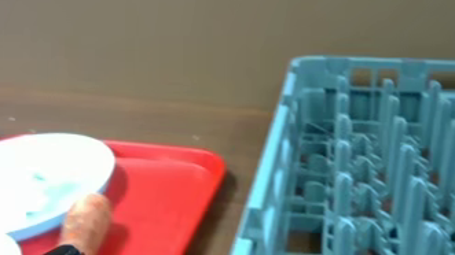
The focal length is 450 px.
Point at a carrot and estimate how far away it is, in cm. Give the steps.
Location: (85, 224)
Endpoints: (66, 218), (105, 235)
Apparent span = √((105 − 66)² + (235 − 218)²) = 43 px
Physical span ≈ 3.4 cm
Depth = focal length × physical span / apparent span = 450 × 3.4 / 43 = 35.6 cm
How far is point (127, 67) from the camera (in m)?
0.671
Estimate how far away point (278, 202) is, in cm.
34.4
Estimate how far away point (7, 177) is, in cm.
46.5
